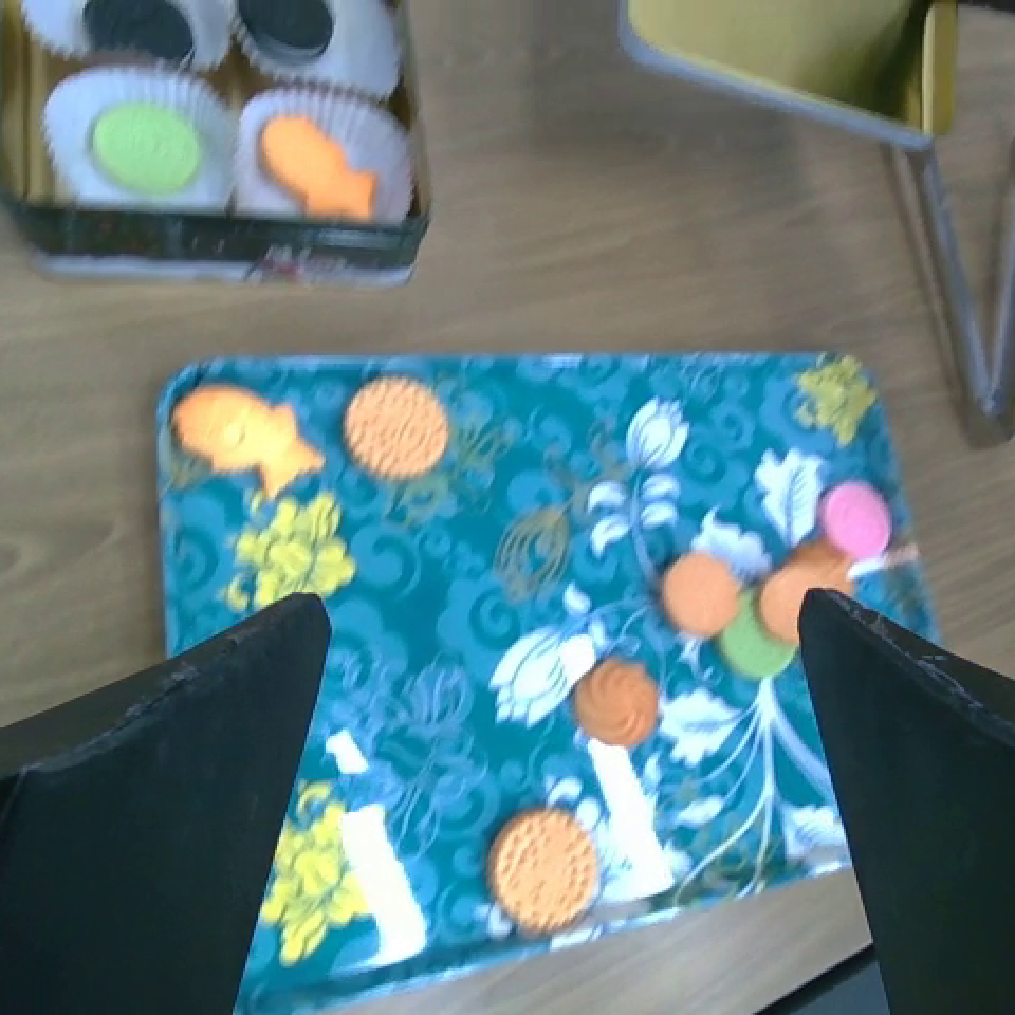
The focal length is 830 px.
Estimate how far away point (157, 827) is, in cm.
9.0
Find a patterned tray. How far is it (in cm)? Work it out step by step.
Position in the image: (481, 580)
Edges: (495, 358), (607, 931)
Span in the image = √((607 − 495)² + (931 − 358)²) = 584 px
Physical span ≈ 27.1 cm
Distance = focal length × physical span / span in the image = 830 × 27.1 / 584 = 38.5 cm
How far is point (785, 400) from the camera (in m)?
0.476
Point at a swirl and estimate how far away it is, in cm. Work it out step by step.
Position in the image: (616, 698)
Edges: (590, 674), (650, 734)
Span in the image = √((650 − 590)² + (734 − 674)²) = 85 px
Physical span ≈ 4.0 cm
Distance = focal length × physical span / span in the image = 830 × 4.0 / 85 = 39.1 cm
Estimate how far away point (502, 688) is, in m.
0.379
